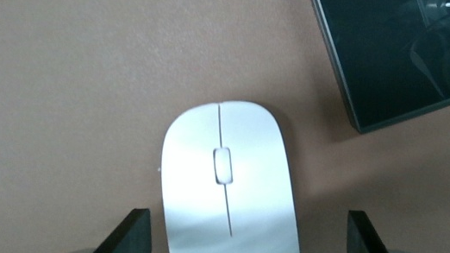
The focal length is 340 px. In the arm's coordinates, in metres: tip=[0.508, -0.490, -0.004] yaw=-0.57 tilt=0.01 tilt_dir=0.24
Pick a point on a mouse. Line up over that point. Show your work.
Mouse: pixel (230, 221)
Where the gripper would land: (249, 218)
Gap right in the picture ≈ -0.008 m
Gap up in the picture ≈ 0.008 m
Picture right, in the arm's axes = (cos(yaw), sin(yaw)) = (cos(-0.57), sin(-0.57)) = (0.842, -0.540)
Picture up, in the arm's axes = (-sin(yaw), cos(yaw)) = (0.540, 0.842)
Move = gap right × picture right + gap up × picture up = -0.008 × (0.842, -0.540) + 0.008 × (0.540, 0.842) = (-0.002, 0.011) m
Target = tip + move = (0.508, -0.490) + (-0.002, 0.011) = (0.506, -0.479) m
Length of the move = √((-0.002)² + 0.011²) = 0.011 m
Lined up to begin with (within 0.02 m)? 0.011 < 0.02, so yes
